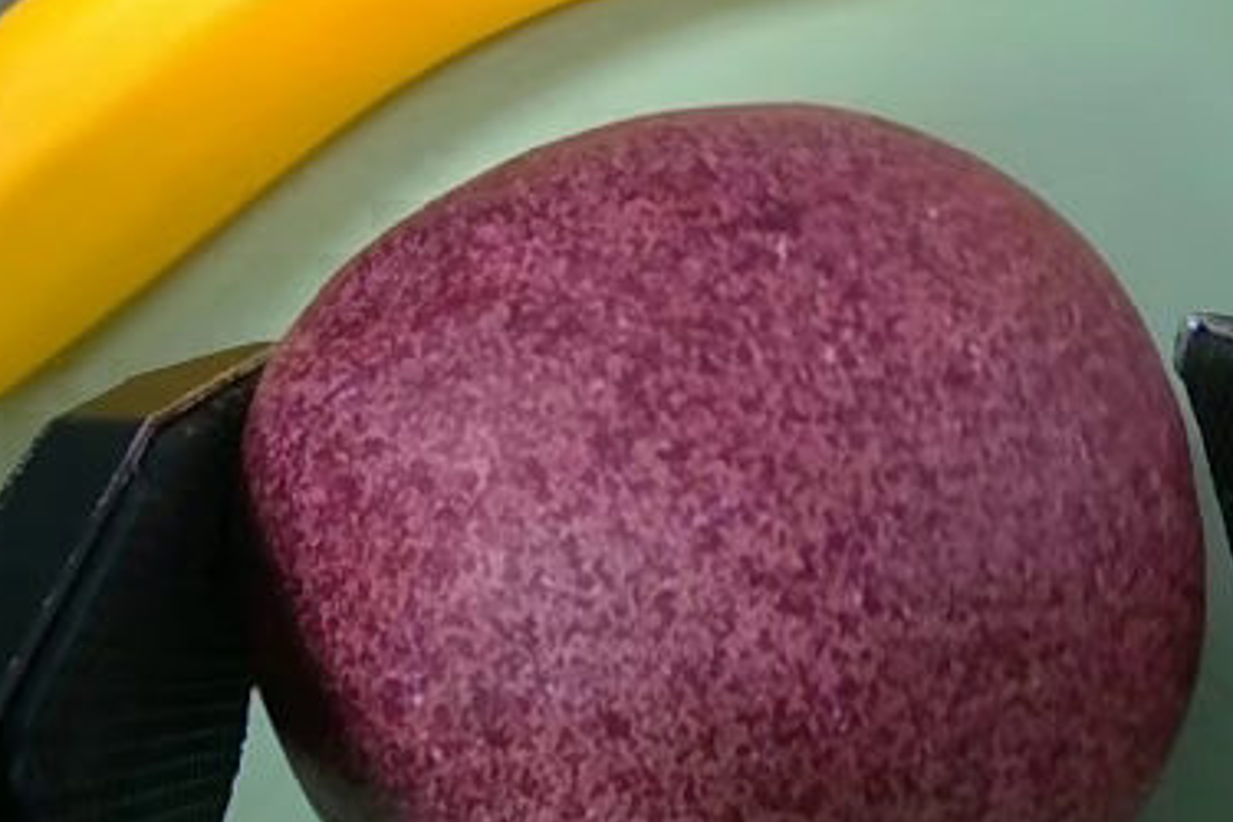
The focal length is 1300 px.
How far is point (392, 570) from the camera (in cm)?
7.2
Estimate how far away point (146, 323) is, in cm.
15.8
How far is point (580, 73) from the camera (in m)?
0.16
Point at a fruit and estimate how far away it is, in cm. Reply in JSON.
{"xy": [718, 540], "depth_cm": 6.6}
